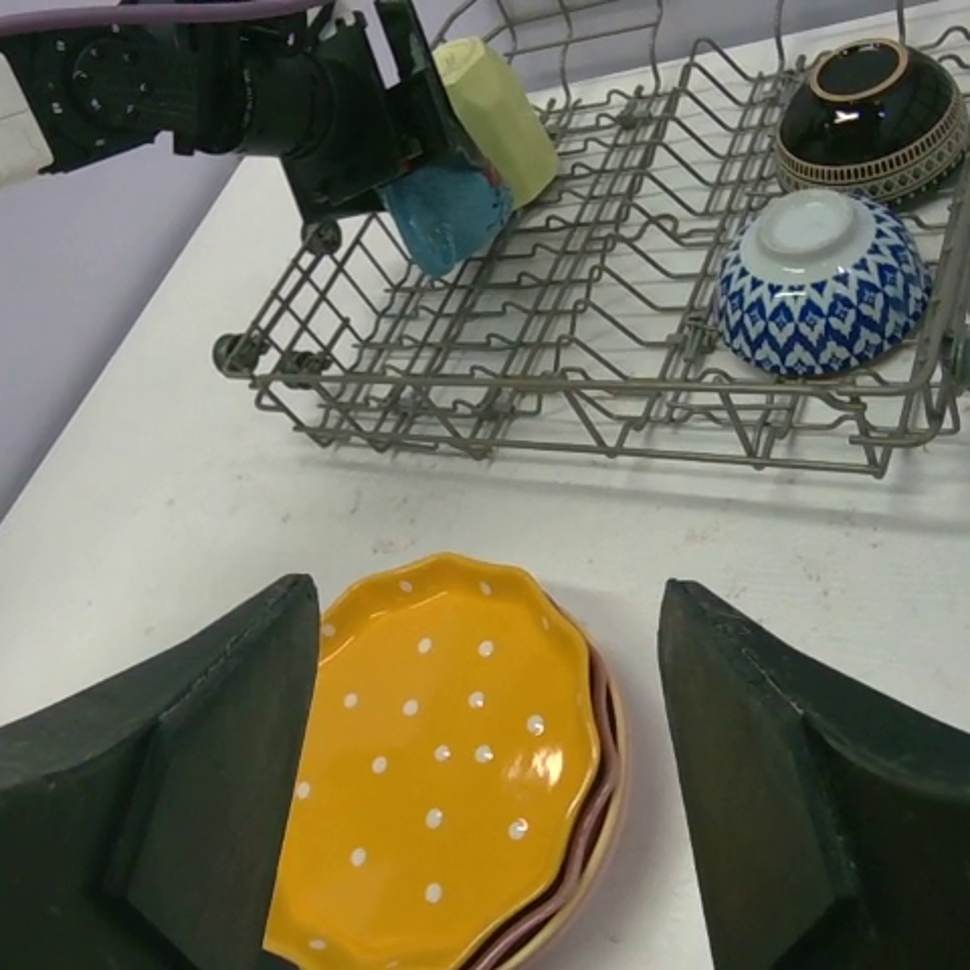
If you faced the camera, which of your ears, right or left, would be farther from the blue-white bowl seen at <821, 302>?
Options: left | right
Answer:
right
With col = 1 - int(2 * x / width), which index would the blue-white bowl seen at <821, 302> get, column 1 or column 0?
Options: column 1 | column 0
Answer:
column 0
